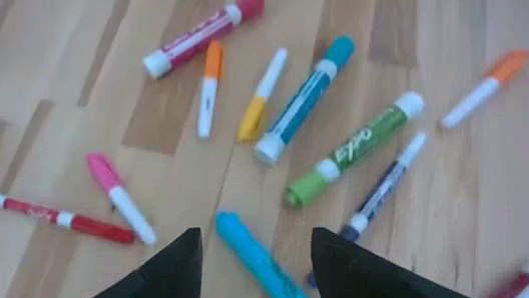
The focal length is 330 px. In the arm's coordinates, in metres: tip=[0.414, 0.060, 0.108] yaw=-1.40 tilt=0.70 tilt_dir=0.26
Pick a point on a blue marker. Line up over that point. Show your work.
Blue marker: pixel (275, 286)
Going straight down, the gripper lands at: (254, 264)
Offset right in the image ≈ 0.012 m
Offset up in the image ≈ -0.014 m
Image right, in the arm's axes = (cos(yaw), sin(yaw)) = (cos(-1.40), sin(-1.40)) = (0.170, -0.985)
Image up, in the arm's axes = (-sin(yaw), cos(yaw)) = (0.985, 0.170)
Move = offset right * image right + offset up * image up = 0.012 * (0.170, -0.985) + (-0.014) * (0.985, 0.170) = (-0.012, -0.014) m
Target = tip + move = (0.414, 0.060) + (-0.012, -0.014) = (0.402, 0.046) m
Length of the move = sqrt((-0.012)^2 + (-0.014)^2) = 0.018 m
Lined up to begin with (within 0.02 m)? 0.018 < 0.02, so yes
